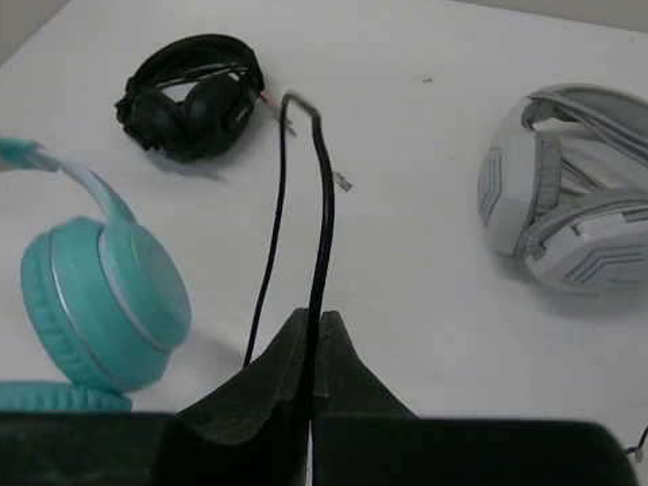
Does the camera see point column 610, row 130 from a shorter distance than point column 398, row 39?
Yes
What's the depth of point column 434, row 138 in this frame?
556 mm
Which is more close to camera, point column 286, row 42 or point column 178, row 177?
Point column 178, row 177
What distance separates point column 492, row 101 from the camera?
570 mm
From the camera, how far is point column 439, row 26?
647 mm
I need the actual distance from point column 178, row 177 to point column 286, row 42, not the on-screen one.
233 mm
